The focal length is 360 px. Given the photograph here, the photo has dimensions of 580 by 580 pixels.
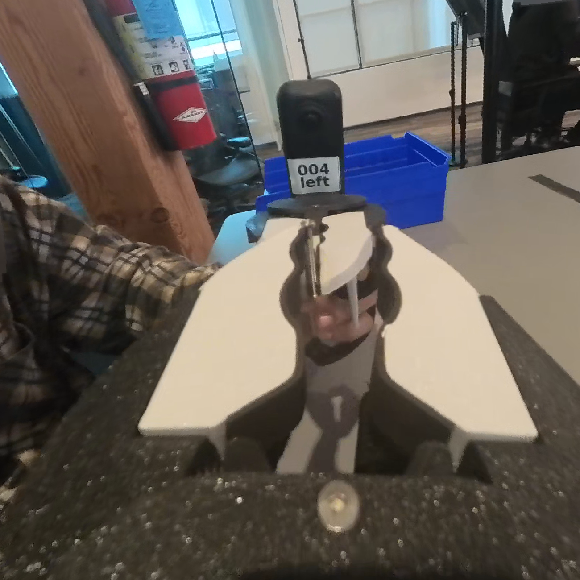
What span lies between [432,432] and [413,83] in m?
5.52

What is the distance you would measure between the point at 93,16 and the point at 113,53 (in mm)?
59

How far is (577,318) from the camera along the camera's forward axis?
1.015 feet

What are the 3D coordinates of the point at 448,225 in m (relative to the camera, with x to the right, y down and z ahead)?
(0.244, -0.101, 0.511)

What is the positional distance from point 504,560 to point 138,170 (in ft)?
2.63

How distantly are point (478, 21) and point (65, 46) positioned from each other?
1.78 meters

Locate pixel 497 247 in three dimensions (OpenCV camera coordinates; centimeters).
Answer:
(27.2, -5.6, 43.2)

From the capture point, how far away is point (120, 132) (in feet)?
2.27

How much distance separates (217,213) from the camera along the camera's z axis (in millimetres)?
2601

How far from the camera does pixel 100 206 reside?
2.571 ft

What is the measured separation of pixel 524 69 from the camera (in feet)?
5.88

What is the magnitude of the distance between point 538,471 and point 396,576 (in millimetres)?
29

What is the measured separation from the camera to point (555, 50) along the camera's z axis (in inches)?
66.38

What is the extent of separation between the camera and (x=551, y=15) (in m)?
1.62

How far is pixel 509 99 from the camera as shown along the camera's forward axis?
1.88 meters

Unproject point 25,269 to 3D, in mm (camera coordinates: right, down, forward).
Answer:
(-252, -24, 391)

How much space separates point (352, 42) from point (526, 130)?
3219 millimetres

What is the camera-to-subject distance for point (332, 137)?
0.25 metres
